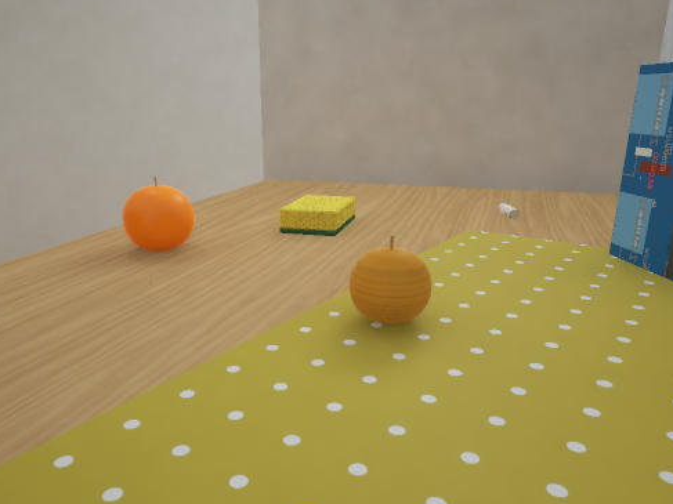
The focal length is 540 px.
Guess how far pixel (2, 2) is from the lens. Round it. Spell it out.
two hundred twelve centimetres
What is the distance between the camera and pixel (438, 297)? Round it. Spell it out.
forty-six centimetres
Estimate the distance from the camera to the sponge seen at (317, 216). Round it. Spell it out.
sixty-seven centimetres
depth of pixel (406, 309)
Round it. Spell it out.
thirty-eight centimetres
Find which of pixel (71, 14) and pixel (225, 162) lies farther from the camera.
pixel (225, 162)
